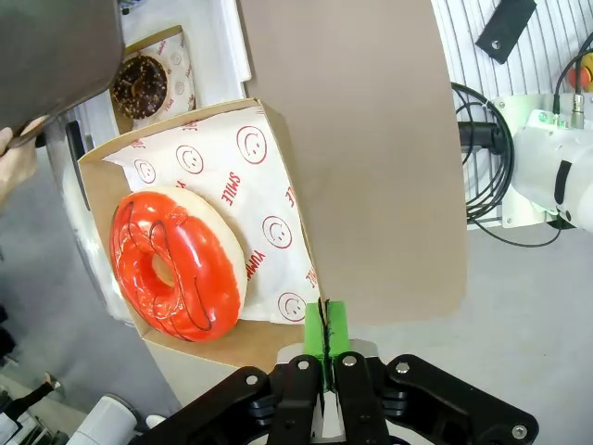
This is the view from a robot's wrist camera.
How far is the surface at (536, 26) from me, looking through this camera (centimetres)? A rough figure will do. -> That's 41 cm.
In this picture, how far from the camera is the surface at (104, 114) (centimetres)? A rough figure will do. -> Maybe 46 cm.
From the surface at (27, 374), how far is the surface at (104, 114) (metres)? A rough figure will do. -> About 4.37 m.
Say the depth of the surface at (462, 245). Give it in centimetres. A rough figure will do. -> About 44 cm from the camera.
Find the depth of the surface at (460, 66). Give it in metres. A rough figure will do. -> 0.47 m from the camera.
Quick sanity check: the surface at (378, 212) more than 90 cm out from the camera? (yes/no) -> No.
